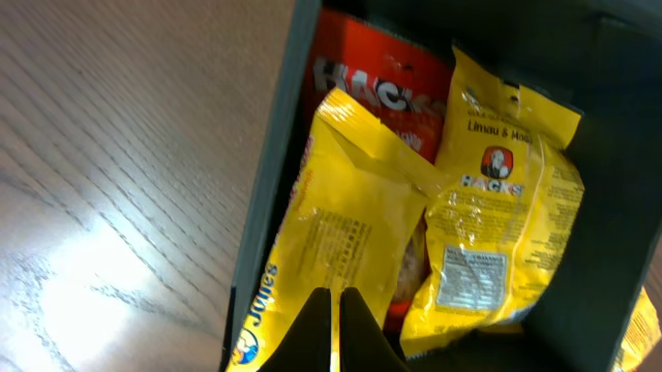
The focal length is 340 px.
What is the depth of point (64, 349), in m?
0.190
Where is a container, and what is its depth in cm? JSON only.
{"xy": [571, 47], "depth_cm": 16.8}
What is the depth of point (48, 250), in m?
0.179
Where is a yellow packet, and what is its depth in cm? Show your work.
Location: (366, 182)
Opposite edges: (281, 229), (398, 269)
Size in pixels = sqrt((398 - 281)^2 + (269 - 229)^2) = 124 px
Real size: about 5.2 cm
Depth = focal length * real size / size in pixels = 340 * 5.2 / 124 = 14.3 cm
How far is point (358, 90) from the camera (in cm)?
16.2
